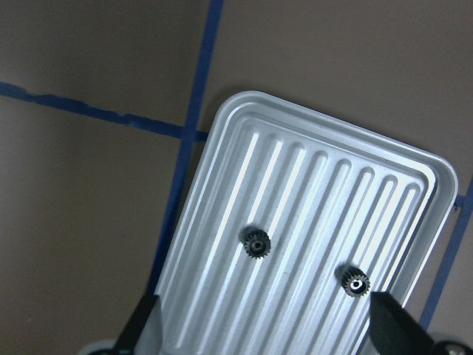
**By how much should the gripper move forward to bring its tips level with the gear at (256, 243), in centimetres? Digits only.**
12.3

